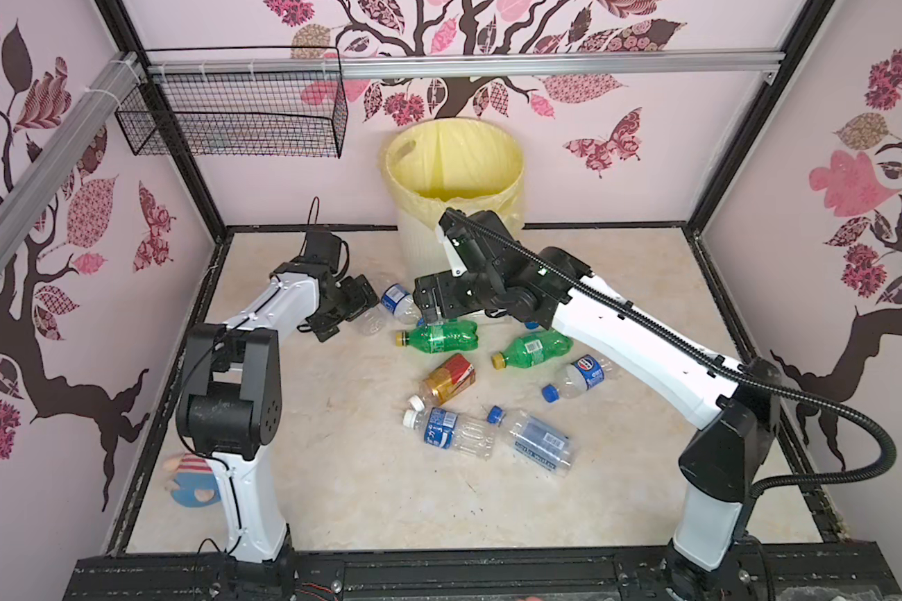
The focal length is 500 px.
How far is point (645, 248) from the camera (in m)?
1.227
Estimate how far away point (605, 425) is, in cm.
91.9
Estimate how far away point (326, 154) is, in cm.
89.1
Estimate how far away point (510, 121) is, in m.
1.065
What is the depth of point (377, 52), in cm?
94.7
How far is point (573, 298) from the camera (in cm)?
53.0
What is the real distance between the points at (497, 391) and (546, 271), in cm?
46.4
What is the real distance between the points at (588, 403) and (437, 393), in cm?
28.2
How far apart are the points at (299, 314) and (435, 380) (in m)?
0.326
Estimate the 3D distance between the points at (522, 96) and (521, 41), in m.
0.120
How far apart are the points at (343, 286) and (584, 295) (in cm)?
50.5
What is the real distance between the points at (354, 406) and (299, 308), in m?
0.331
